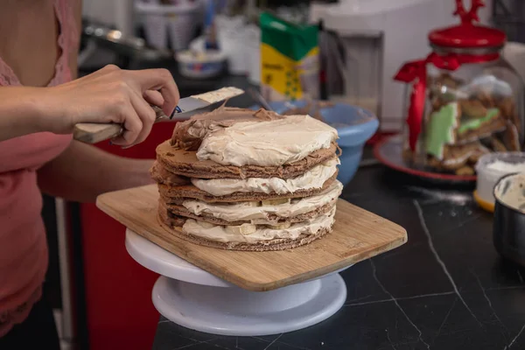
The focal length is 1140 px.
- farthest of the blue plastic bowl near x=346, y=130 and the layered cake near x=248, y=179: the blue plastic bowl
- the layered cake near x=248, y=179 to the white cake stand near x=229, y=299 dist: 0.14 metres
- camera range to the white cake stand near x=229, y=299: 1.24 metres
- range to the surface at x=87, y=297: 1.93 metres
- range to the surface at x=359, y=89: 1.81 metres
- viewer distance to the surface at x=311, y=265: 1.18 metres
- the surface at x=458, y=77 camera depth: 1.61 metres
